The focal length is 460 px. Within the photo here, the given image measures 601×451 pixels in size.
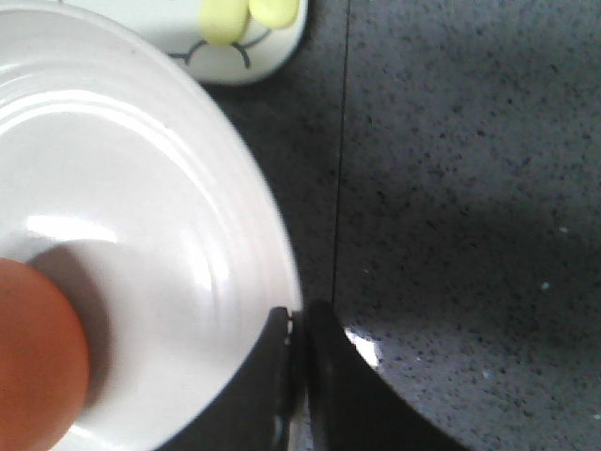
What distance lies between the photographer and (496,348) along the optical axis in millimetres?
200

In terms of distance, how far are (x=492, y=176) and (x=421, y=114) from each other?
1.62 inches

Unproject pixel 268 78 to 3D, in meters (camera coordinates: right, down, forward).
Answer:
(-0.014, -0.065, 0.220)

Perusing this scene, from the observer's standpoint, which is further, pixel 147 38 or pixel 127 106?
pixel 147 38

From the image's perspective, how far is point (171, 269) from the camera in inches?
6.06

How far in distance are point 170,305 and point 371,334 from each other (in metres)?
0.096

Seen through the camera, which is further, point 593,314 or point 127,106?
point 593,314

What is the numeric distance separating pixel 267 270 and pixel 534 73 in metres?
0.149

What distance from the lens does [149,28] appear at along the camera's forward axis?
0.226 metres

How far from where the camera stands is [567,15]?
197 millimetres

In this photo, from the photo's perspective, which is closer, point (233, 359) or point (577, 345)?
point (233, 359)

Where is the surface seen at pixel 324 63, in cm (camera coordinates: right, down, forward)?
(1.3, -7.0, 21.5)

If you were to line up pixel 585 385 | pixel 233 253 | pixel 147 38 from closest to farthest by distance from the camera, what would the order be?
1. pixel 233 253
2. pixel 585 385
3. pixel 147 38

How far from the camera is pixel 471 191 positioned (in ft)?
0.665

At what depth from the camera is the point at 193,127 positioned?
139 mm

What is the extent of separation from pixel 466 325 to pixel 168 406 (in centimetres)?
12.6

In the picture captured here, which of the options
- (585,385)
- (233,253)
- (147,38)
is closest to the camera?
(233,253)

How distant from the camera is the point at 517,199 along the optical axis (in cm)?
19.9

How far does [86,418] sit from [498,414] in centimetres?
16.5

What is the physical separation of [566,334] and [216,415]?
0.584 feet

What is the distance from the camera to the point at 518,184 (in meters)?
0.200

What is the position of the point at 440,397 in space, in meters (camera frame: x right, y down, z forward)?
(0.063, 0.080, 0.203)

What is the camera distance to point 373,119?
0.692 feet
